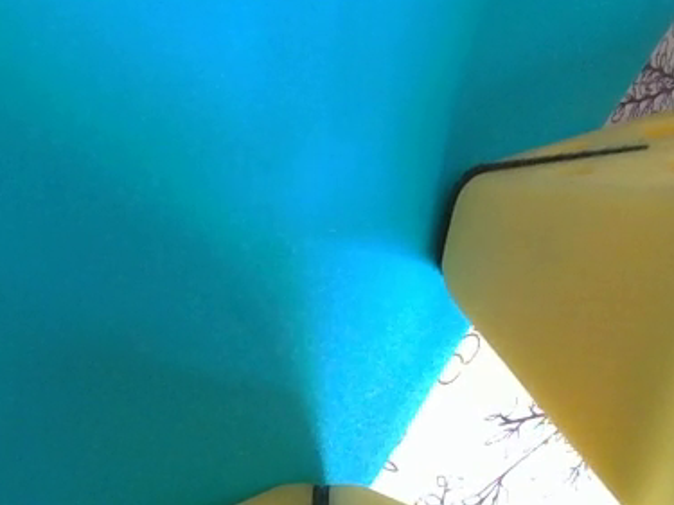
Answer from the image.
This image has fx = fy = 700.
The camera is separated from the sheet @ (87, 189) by six centimetres.
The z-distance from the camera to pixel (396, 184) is eight centimetres.
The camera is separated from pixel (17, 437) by seven centimetres.
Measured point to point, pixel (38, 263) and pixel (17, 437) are two centimetres apart.
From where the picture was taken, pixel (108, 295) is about seven centimetres away.
